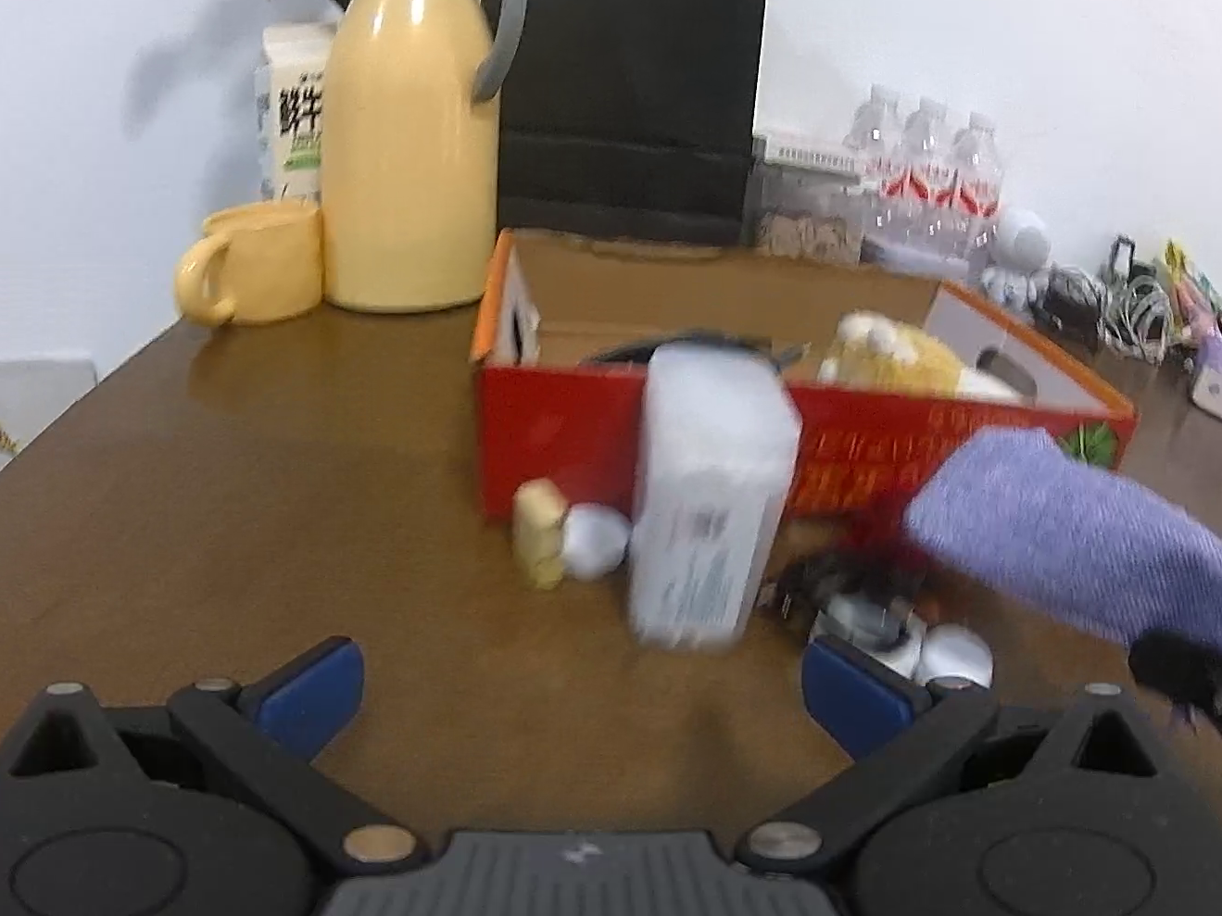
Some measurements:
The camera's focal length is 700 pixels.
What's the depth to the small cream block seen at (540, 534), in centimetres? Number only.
23.7

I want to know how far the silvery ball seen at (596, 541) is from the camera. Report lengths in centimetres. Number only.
25.9

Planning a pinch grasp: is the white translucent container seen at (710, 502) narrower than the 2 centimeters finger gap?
no

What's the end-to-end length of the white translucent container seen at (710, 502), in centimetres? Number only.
10.3

